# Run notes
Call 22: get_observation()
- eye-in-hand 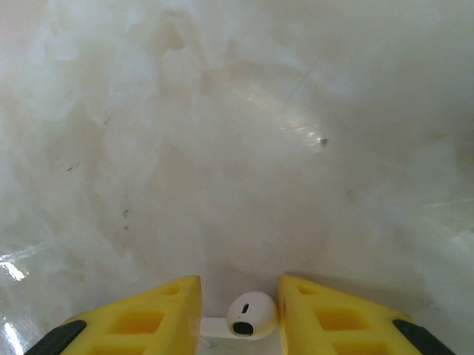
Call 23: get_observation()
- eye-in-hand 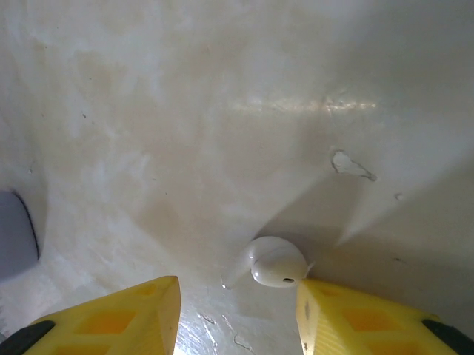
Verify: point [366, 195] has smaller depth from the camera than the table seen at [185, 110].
Yep.
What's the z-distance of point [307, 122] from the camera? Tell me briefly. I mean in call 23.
The range from the camera to point [307, 122] is 7.9 centimeters.
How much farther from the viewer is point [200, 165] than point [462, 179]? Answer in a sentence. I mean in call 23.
The additional distance from the camera to point [200, 165], beyond point [462, 179], is 3.8 centimeters.
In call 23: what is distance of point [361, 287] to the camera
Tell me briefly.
The photo places point [361, 287] at a depth of 8.2 centimeters.
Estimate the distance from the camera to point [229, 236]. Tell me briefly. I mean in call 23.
Point [229, 236] has a depth from the camera of 10.3 centimeters.
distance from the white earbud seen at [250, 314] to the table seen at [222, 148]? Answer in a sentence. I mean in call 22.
The distance from the white earbud seen at [250, 314] to the table seen at [222, 148] is 5.2 centimeters.
